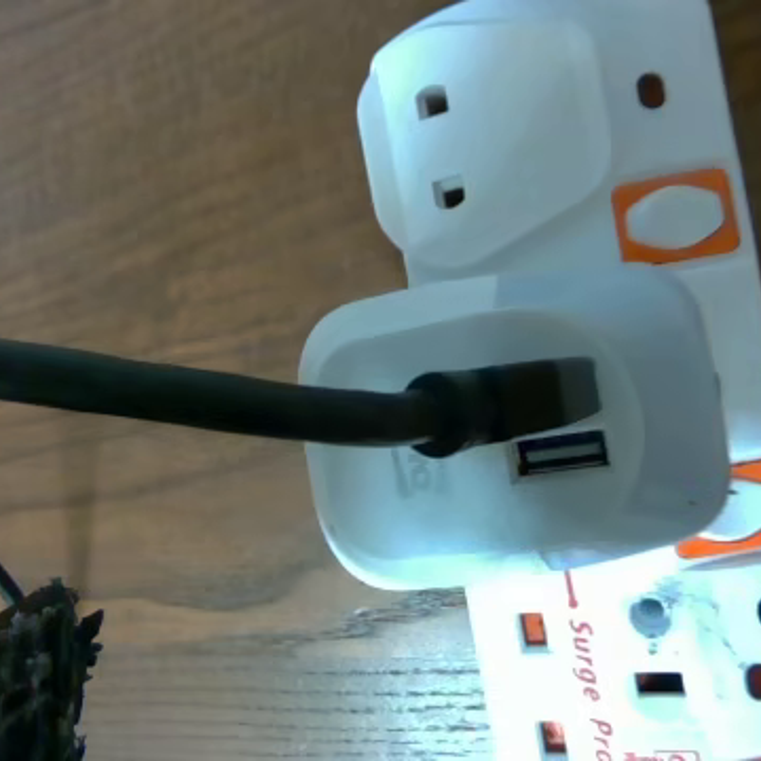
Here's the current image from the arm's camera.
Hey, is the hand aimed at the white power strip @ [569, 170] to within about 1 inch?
No

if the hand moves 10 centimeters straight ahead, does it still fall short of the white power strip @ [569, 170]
No

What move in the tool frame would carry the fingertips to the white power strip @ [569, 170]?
3.1 centimeters right / 5.4 centimeters up / 5.9 centimeters forward

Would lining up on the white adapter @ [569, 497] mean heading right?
Yes

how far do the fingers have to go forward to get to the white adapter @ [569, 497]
1.2 centimeters

